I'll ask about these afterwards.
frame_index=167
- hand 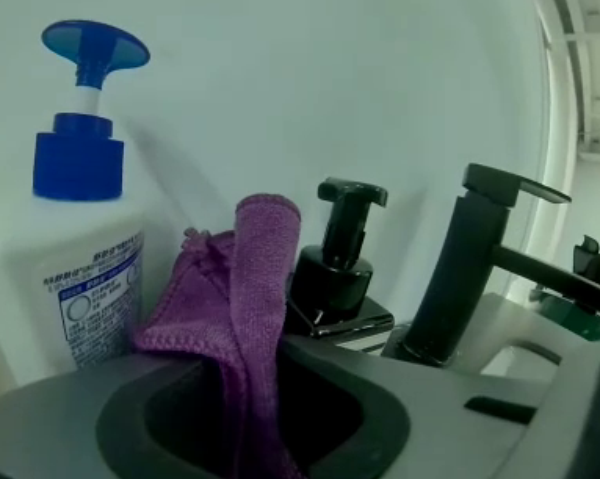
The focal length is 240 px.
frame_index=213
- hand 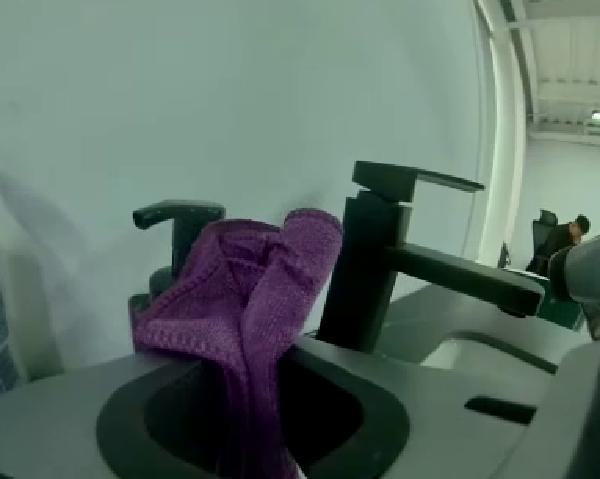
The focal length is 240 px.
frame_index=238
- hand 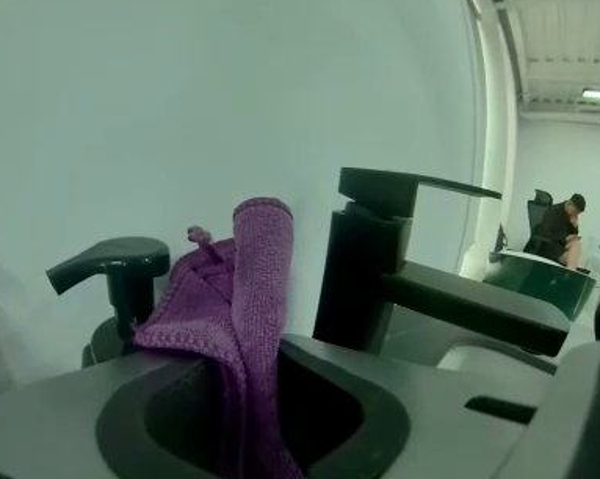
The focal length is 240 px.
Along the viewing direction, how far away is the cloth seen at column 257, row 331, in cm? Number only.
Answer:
8.8
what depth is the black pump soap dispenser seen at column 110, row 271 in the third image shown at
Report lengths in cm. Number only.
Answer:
8.4
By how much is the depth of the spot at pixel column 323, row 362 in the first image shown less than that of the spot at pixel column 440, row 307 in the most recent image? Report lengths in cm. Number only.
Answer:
4.9
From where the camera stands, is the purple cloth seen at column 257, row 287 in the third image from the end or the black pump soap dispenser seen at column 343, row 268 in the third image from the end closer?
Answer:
purple cloth
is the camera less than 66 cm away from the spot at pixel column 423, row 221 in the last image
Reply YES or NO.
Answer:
YES
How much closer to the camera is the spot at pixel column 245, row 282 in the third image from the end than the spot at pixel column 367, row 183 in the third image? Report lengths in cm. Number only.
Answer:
4.5
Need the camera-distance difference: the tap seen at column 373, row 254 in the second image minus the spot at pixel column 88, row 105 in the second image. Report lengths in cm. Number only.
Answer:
9.6
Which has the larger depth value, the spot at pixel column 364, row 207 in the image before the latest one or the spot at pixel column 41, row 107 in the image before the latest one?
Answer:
spot at pixel column 364, row 207 in the image before the latest one
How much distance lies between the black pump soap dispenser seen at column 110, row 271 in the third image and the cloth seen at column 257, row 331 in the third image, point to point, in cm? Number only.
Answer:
7.1
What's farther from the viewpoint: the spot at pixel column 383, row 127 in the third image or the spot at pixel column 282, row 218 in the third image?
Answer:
spot at pixel column 383, row 127 in the third image
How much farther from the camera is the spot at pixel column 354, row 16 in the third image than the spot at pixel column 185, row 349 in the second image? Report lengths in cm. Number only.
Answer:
11.3
